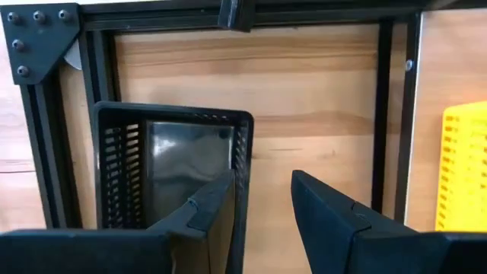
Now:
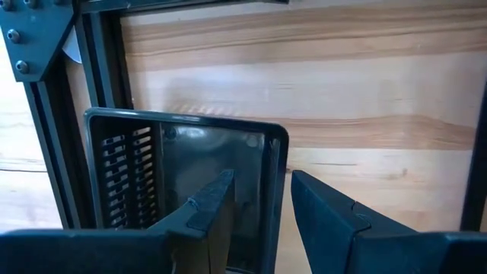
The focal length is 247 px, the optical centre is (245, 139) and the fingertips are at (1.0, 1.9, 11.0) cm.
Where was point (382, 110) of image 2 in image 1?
[315, 108]
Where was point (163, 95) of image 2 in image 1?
[148, 97]
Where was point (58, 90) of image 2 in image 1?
[52, 92]
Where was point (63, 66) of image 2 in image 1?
[57, 73]
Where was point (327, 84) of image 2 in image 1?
[276, 90]
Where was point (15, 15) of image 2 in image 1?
[23, 28]
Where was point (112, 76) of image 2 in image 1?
[108, 81]
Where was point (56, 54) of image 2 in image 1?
[57, 62]
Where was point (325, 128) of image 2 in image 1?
[276, 122]
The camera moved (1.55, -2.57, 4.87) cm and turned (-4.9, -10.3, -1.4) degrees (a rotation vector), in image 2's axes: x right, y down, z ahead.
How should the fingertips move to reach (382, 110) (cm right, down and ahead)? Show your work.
In image 1: (315, 108)
Lens distortion: small
With the camera's turn undone = (315, 108) rotated by (4.9, 10.3, 1.4) degrees = (369, 86)
Parallax in y = 86 - 110 = -24 px
Pixels from centre = 86 - 139 = -53 px
Depth = (focal length × move down - pixels from centre × move ahead) / parallax = (247 × (-2.57) - (-53) × 4.87) / (-24) = (-634.79 - (-258.11)) / (-24) = -376.68 / (-24) = 15.7 cm
Right of the camera = (x - centre x) × depth / focal length = (382 - 245) × 15.7 / 247 = 8.7 cm
Down from the camera = (y - centre y) × depth / focal length = (110 - 139) × 15.7 / 247 = -1.8 cm
From the fingertips = (right, down, depth) - fingertips = (8.7, -1.8, 15.7) - (1.0, 1.9, 11.0) = (7.7, -3.7, 4.7) cm
Would closing now pinch that exact spot? no
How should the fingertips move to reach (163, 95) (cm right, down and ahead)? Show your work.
In image 1: (148, 97)
Lens distortion: small
With the camera's turn undone = (148, 97) rotated by (4.9, 10.3, 1.4) degrees = (196, 76)
Parallax in x = 196 - 163 = 33 px
Pixels from centre = 196 - 245 = -49 px
Depth = (focal length × move right - pixels from centre × move ahead) / parallax = (247 × 1.55 - (-49) × 4.87) / 33 = (382.85 - (-238.63)) / 33 = 621.48 / 33 = 18.8 cm
Right of the camera = (x - centre x) × depth / focal length = (163 - 245) × 18.8 / 247 = -6.2 cm
Down from the camera = (y - centre y) × depth / focal length = (95 - 139) × 18.8 / 247 = -3.3 cm
From the fingertips = (right, down, depth) - fingertips = (-6.2, -3.3, 18.8) - (1.0, 1.9, 11.0) = (-7.2, -5.2, 7.8) cm
Would closing now pinch that exact spot? no
